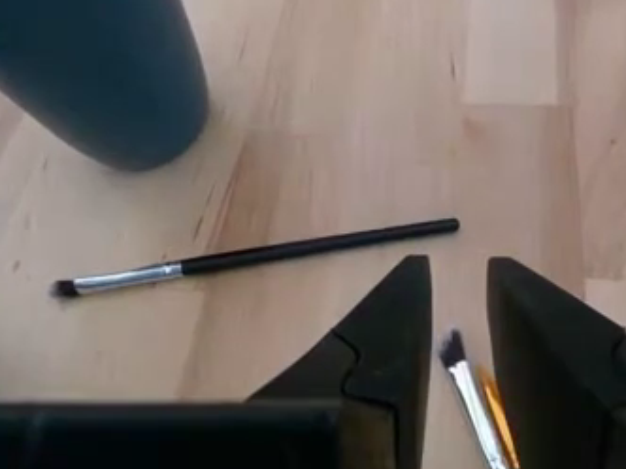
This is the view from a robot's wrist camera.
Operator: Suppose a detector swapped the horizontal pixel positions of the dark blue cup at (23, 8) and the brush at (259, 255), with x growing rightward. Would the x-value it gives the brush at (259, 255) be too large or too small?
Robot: too small
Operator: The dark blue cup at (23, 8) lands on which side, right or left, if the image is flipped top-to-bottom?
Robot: left
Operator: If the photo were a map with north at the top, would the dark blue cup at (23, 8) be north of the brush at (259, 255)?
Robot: yes
